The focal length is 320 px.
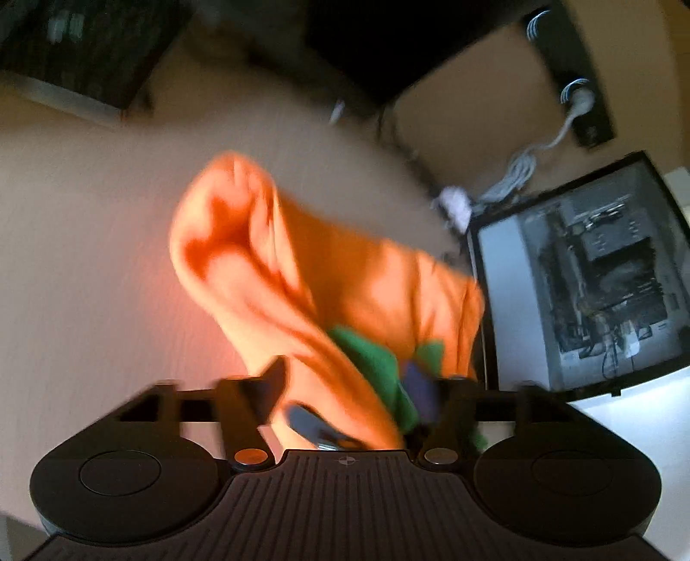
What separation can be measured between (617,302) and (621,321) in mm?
32

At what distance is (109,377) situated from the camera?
15.7cm

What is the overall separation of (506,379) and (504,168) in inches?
13.81

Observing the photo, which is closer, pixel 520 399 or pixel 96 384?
pixel 520 399

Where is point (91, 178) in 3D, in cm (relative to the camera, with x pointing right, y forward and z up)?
(-17.9, 15.9, 7.4)

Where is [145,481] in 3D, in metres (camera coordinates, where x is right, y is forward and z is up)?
(-0.040, 0.044, -0.038)

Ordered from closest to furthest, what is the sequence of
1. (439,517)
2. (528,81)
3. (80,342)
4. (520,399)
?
(439,517)
(520,399)
(80,342)
(528,81)

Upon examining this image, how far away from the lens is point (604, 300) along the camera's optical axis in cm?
37.0

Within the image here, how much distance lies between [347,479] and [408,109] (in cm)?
51.4

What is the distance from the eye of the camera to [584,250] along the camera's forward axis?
432 mm

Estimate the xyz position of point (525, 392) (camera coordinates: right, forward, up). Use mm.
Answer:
(55, 85, -33)

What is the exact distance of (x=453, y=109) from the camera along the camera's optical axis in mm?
429

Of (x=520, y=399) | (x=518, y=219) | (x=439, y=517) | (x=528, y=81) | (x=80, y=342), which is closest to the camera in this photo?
(x=439, y=517)

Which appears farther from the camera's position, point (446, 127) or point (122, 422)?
point (446, 127)

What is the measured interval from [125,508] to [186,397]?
1.80 inches

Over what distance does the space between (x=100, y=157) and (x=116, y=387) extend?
0.524 feet

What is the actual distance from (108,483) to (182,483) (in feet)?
0.05

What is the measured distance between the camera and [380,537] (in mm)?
39

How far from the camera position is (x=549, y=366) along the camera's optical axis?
39.1 centimetres

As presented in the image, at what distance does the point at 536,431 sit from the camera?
6.1 cm

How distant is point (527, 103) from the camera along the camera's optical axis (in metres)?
0.38

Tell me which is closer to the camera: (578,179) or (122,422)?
(122,422)

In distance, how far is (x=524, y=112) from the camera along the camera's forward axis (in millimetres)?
395
